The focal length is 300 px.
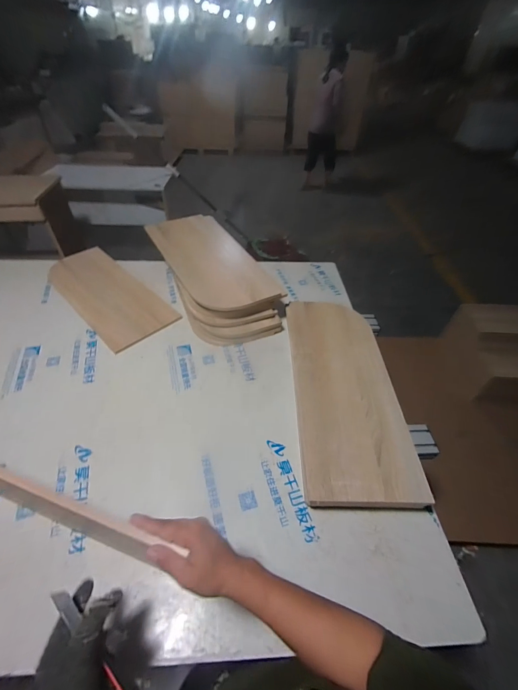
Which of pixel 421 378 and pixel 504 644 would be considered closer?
pixel 504 644

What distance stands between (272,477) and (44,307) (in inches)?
36.58

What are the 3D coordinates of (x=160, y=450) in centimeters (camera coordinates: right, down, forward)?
(-22.6, 24.1, 69.9)

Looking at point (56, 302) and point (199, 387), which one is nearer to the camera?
point (199, 387)

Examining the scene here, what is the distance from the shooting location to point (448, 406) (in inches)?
67.86

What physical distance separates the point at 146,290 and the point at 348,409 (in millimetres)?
805

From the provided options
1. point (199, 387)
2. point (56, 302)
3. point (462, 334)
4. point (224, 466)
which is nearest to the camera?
point (224, 466)

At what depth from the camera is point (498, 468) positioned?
1.444m

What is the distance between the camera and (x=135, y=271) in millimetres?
1173

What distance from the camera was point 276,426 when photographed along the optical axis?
755 millimetres

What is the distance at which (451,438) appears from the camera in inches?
66.63

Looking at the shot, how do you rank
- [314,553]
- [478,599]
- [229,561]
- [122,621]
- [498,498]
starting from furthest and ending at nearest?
1. [498,498]
2. [478,599]
3. [314,553]
4. [122,621]
5. [229,561]

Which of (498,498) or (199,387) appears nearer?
(199,387)

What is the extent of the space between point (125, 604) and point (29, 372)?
633 mm

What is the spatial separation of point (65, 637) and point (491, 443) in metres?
1.784

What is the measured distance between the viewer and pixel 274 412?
78.3cm

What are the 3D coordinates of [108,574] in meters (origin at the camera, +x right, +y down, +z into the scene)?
(-0.266, 0.404, 0.536)

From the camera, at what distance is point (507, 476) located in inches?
54.87

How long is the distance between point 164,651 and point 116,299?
0.940m

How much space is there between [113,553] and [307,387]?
50.8cm

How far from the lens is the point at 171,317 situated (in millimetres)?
1007

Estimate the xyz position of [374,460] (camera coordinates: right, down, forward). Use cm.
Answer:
(23.8, 23.8, 62.8)

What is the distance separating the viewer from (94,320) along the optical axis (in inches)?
38.81
